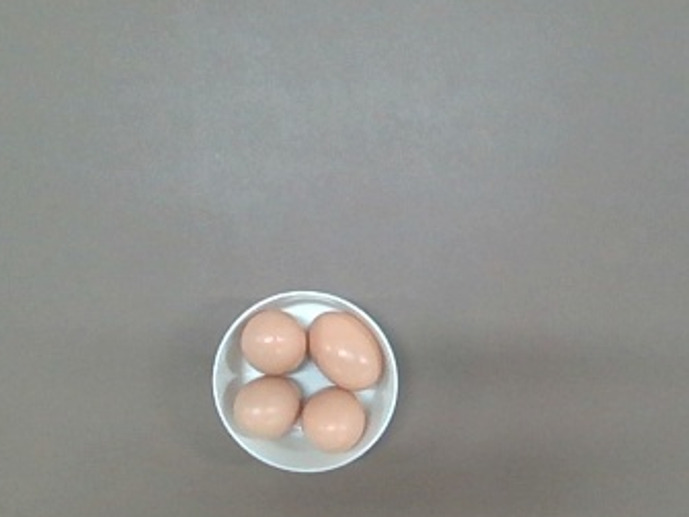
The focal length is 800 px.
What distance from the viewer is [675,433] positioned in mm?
546

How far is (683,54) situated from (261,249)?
30.9cm

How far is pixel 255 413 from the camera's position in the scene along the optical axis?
0.50 meters

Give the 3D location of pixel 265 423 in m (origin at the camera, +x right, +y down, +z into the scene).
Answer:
(-0.050, 0.106, 0.502)

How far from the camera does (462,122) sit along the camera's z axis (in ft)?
1.77

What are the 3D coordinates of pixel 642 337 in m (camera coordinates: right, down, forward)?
(0.208, 0.055, 0.543)

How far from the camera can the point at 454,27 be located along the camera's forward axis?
53.8cm

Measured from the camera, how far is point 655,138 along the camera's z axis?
21.11 inches

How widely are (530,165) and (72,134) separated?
1.011ft

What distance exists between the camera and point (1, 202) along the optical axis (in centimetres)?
55.4

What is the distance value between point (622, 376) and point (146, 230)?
0.34 metres

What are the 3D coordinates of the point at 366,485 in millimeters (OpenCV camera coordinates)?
(15, 163, 556)

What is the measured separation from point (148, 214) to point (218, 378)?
125mm

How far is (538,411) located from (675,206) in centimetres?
16.8

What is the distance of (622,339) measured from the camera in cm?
54.4

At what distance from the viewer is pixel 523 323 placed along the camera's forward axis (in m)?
0.55

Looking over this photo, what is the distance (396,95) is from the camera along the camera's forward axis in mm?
541

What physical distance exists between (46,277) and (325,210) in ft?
0.65
